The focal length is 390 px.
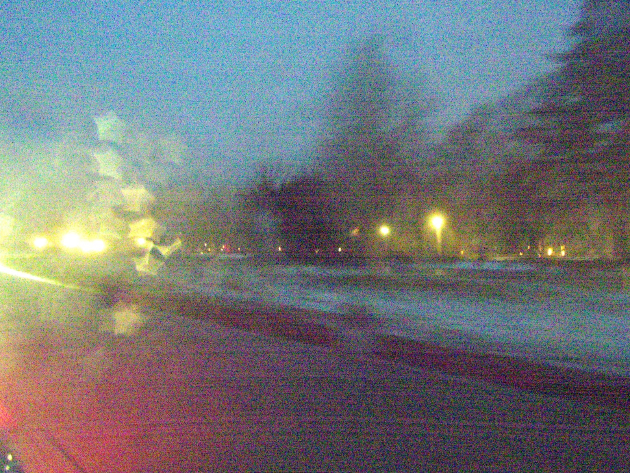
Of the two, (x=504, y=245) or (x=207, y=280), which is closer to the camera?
(x=207, y=280)

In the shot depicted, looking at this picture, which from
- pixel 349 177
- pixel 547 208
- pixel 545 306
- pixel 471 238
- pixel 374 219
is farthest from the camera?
pixel 471 238

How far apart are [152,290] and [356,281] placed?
7.49m

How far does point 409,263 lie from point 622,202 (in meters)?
15.2

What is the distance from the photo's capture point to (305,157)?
16.3 metres

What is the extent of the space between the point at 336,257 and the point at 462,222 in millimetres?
21360

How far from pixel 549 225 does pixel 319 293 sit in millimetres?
30255

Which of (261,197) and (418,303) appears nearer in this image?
(418,303)

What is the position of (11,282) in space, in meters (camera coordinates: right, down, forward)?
(-12.16, 1.79, 15.01)

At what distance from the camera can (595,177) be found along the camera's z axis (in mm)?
21296

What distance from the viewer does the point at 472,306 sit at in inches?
355

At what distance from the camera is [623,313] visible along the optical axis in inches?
349

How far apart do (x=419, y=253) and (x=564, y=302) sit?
876 inches

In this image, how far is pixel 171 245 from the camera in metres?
39.4

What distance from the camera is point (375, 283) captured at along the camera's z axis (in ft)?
46.8

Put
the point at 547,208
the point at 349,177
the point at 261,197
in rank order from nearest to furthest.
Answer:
1. the point at 349,177
2. the point at 547,208
3. the point at 261,197

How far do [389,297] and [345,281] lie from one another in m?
4.57

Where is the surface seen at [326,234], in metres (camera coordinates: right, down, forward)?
(1.05, -0.18, 36.74)

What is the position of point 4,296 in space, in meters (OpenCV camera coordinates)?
(-8.91, 1.68, 10.75)

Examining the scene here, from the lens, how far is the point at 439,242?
199ft

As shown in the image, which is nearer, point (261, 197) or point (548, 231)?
point (548, 231)

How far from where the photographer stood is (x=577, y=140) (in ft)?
73.6

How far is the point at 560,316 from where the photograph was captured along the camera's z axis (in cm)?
812
